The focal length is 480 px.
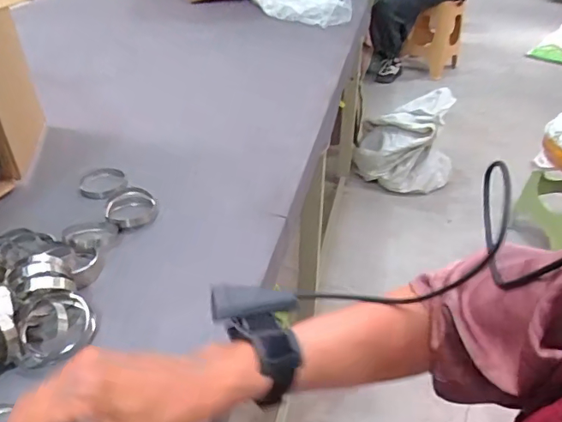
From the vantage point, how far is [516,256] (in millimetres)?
386

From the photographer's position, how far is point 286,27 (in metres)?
1.602

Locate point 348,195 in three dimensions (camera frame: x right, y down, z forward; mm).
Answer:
(280, -66, 1987)

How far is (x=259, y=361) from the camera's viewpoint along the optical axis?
1.144 ft

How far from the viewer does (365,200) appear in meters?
1.976

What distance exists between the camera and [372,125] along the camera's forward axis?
2.182 meters

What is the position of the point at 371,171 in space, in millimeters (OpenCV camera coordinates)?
(387, -167, 2044)

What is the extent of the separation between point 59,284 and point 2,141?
0.345 metres

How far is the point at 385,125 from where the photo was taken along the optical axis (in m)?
2.070

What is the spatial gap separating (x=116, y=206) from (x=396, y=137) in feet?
4.944

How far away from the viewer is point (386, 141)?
6.666 feet

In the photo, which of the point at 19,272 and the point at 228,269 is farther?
the point at 228,269

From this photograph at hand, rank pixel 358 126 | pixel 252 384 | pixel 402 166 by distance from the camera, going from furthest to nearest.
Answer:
pixel 358 126 > pixel 402 166 > pixel 252 384

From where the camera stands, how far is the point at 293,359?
0.356m

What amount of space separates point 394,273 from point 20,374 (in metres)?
1.349

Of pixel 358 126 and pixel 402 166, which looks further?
pixel 358 126

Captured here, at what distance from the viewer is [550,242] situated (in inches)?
61.16

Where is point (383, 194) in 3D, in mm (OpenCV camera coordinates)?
(434, -71, 2023)

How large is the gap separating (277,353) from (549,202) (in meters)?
2.008

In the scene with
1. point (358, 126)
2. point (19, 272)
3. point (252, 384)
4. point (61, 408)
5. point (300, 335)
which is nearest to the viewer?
point (61, 408)

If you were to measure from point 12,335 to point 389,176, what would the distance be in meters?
1.725

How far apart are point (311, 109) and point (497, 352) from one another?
107.9cm

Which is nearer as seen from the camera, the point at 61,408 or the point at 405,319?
the point at 61,408
